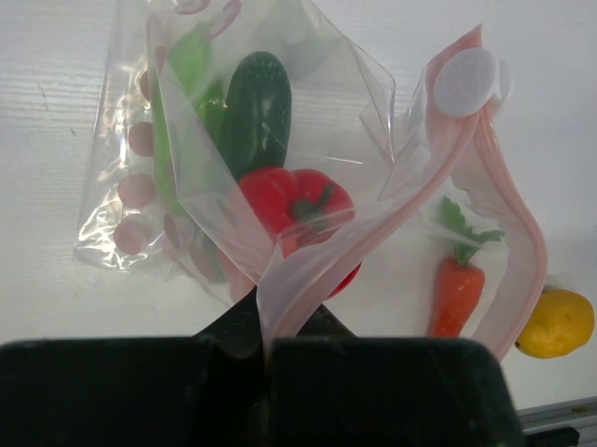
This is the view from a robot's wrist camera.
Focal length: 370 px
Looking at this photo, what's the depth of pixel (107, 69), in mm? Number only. 263
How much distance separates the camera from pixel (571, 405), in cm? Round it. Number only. 48
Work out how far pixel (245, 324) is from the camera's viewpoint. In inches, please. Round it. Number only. 3
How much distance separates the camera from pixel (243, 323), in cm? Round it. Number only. 9
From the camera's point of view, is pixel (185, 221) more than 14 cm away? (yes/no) Yes
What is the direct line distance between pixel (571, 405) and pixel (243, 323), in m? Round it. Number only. 0.59
